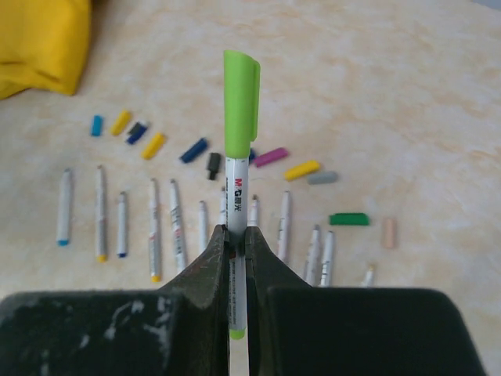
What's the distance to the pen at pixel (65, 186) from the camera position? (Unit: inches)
17 inches
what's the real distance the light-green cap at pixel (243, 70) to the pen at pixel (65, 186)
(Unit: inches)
16 inches
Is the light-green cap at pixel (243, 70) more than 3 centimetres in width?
no
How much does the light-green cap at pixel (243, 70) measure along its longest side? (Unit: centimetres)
4 centimetres
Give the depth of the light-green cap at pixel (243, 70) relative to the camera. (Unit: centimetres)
11 centimetres
